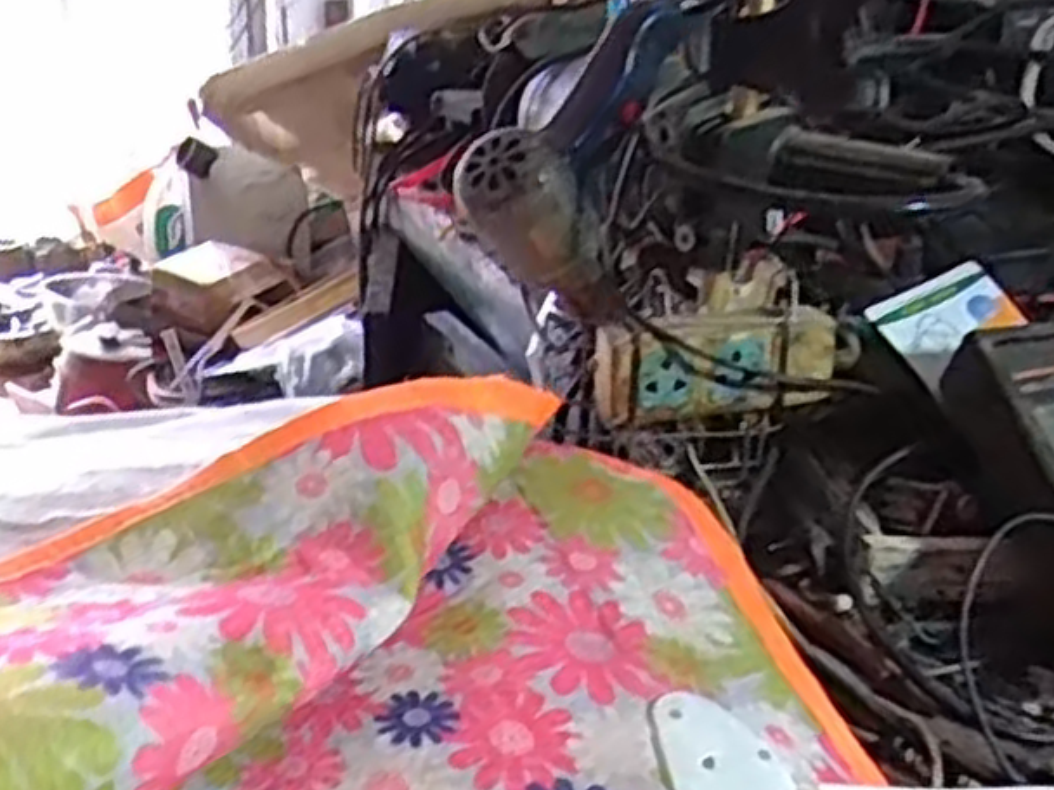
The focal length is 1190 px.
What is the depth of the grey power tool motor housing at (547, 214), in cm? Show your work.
Endpoints: (494, 130), (596, 325)
Physical span ≈ 12.2 cm
Apparent span = √((596 − 494)² + (325 − 130)²) = 220 px
Depth = focal length × physical span / apparent span = 1190 × 12.2 / 220 = 66.0 cm
